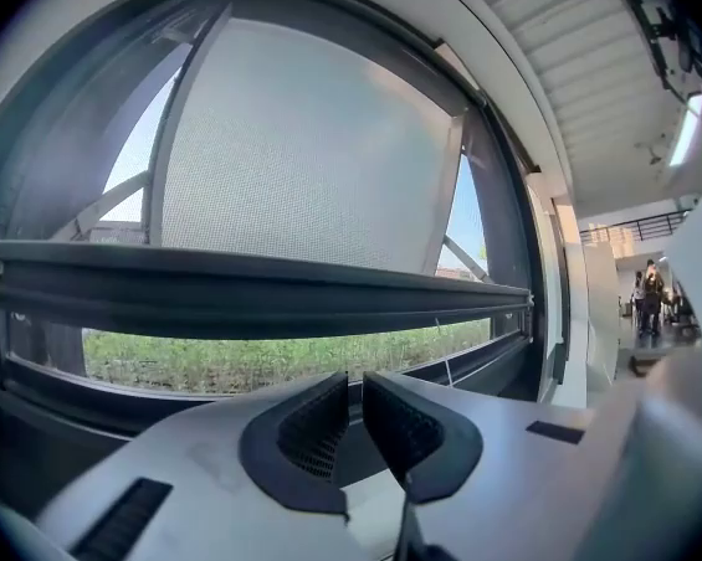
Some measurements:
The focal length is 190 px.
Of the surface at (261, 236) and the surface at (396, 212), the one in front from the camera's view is the surface at (261, 236).
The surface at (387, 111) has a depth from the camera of 17.1 inches.
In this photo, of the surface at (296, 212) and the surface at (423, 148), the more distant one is the surface at (423, 148).
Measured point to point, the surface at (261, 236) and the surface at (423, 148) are 22.1 inches apart.
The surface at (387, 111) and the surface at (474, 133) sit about 12.5 inches from each other.
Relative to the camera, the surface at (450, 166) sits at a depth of 21.5 inches.
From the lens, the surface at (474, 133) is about 18.6 inches away.
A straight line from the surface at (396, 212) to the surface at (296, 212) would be 11.7 inches long.
